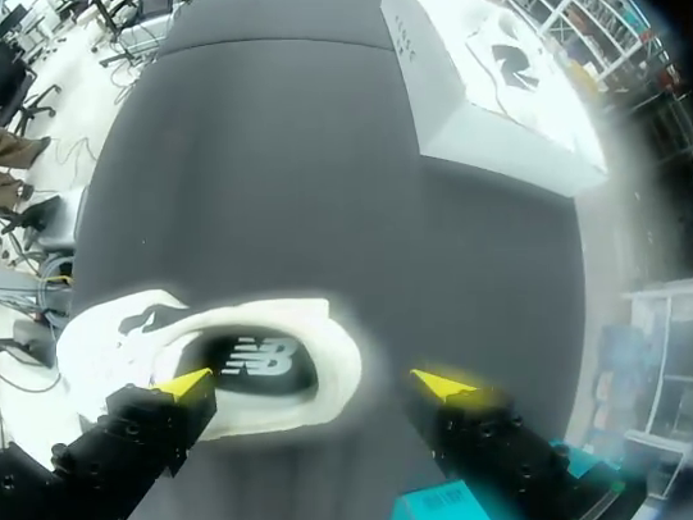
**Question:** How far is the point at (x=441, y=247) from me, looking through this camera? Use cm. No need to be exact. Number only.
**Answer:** 26

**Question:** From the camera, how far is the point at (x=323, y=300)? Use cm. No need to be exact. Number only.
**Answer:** 23

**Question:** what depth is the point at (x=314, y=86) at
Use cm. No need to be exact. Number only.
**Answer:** 27

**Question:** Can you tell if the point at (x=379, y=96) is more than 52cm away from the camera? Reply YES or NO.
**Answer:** NO

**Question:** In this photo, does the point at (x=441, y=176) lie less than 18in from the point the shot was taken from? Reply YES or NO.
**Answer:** YES

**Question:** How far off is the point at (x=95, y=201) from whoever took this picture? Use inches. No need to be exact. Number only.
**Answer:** 8

